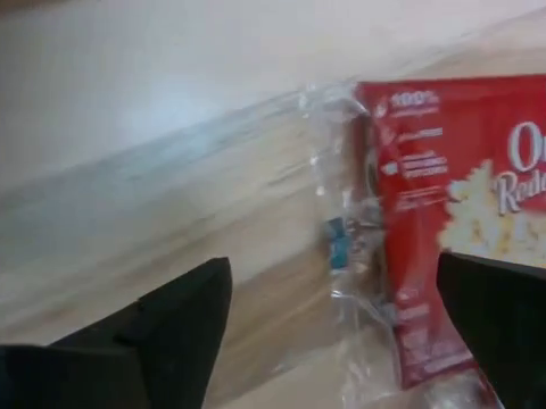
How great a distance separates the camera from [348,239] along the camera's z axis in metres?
0.130

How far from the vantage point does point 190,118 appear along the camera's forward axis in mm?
117

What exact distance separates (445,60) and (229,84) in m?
0.084

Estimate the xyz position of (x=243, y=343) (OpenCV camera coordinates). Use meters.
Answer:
(-0.009, 0.046, 0.123)

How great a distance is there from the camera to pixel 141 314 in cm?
7.6

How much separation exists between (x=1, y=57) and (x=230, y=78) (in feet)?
0.203

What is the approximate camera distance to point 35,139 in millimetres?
108

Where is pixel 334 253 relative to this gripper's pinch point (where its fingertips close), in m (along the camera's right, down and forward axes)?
(0.004, -0.003, 0.021)

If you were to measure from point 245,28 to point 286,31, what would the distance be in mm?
14

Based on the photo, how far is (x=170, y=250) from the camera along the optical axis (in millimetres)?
117

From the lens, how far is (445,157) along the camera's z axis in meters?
0.121

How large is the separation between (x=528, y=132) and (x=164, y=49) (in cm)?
12.9

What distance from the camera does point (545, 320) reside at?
60 millimetres

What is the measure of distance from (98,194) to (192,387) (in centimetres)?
6.2

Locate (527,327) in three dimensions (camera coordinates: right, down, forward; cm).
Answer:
(4.8, 2.3, 6.5)

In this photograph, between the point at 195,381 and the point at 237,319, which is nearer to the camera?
the point at 195,381

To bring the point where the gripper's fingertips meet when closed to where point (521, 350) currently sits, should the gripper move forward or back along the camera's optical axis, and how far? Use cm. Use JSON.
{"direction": "back", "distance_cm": 4.1}

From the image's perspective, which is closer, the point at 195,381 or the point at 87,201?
the point at 195,381

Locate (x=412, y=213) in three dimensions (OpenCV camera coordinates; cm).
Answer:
(4.6, 0.3, 11.9)

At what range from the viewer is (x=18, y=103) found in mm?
107

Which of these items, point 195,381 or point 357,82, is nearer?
point 195,381

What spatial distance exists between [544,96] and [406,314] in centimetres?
9.5

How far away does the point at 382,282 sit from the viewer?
12.9 centimetres

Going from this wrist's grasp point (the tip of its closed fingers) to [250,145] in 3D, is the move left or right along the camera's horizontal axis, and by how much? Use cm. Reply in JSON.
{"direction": "left", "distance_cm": 2.5}

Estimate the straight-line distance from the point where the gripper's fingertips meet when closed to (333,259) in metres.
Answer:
0.021
